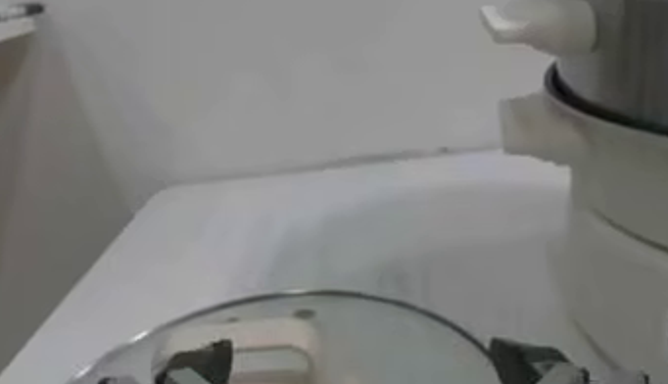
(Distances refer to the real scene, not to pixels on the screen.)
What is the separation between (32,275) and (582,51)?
72.6 cm

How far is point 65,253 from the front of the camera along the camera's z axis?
0.789 m

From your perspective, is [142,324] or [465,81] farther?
[465,81]

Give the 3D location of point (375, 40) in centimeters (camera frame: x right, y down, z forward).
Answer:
(4.2, -15.8, 67.3)

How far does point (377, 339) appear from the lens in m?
0.404

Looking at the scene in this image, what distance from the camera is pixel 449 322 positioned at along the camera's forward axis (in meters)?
0.405

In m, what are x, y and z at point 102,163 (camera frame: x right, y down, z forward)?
(-0.268, -0.033, 0.744)

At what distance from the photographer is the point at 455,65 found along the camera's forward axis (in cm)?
67.7

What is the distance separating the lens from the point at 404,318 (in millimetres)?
421

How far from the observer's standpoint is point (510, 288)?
0.447 meters

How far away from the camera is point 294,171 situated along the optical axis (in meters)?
0.729

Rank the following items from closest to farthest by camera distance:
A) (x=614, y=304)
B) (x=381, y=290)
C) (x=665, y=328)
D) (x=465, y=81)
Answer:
(x=665, y=328) → (x=614, y=304) → (x=381, y=290) → (x=465, y=81)

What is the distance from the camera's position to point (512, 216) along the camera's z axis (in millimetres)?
547

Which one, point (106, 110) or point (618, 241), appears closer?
point (618, 241)

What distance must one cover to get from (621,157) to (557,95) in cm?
6.0

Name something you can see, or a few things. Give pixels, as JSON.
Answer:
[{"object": "glass lid", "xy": [285, 326]}]

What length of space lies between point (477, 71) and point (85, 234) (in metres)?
0.496

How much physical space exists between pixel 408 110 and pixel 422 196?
124mm
